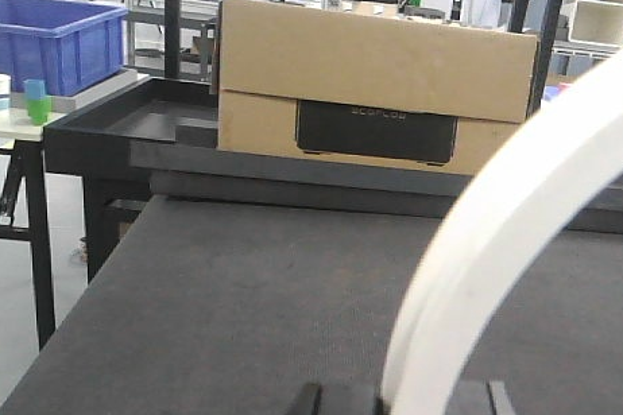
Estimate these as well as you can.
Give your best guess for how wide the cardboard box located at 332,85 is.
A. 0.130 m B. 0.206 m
B.
